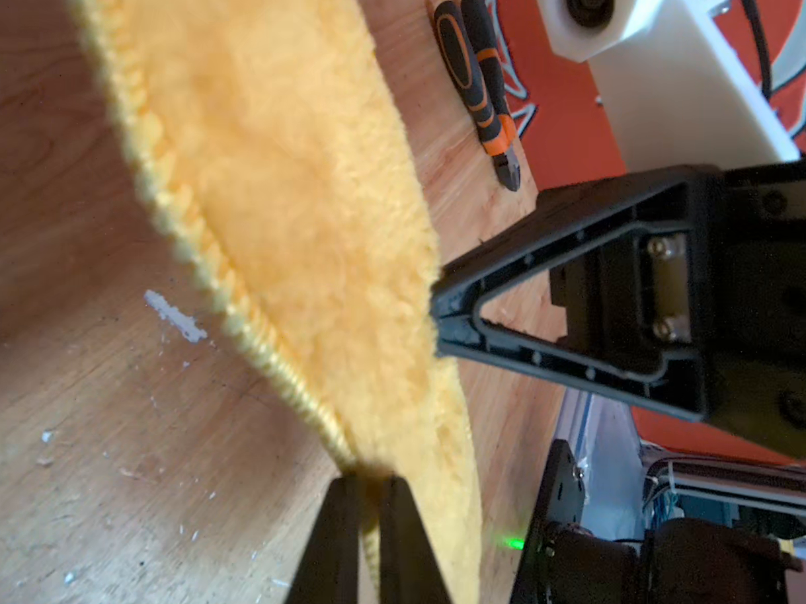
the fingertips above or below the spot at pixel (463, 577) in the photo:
Above
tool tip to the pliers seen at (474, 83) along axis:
295 millimeters
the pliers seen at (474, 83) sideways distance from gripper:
Right: 85 millimeters
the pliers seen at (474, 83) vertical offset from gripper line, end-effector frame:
Up: 39 millimeters
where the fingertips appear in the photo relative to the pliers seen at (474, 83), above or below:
Below
